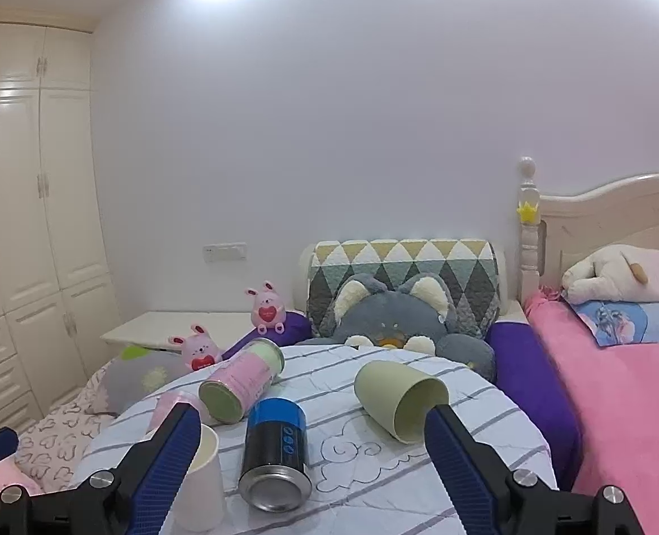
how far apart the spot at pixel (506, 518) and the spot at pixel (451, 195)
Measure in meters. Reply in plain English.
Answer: The distance of the spot at pixel (506, 518) from the spot at pixel (451, 195) is about 1.273 meters.
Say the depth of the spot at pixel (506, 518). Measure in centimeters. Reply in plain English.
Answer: The distance from the camera to the spot at pixel (506, 518) is 5.8 centimeters.
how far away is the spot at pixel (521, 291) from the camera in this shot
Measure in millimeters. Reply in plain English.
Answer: The spot at pixel (521, 291) appears at a camera distance of 1166 millimeters.
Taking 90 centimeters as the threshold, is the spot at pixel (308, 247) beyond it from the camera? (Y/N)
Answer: Y.
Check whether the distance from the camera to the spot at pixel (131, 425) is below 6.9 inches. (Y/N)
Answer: N.
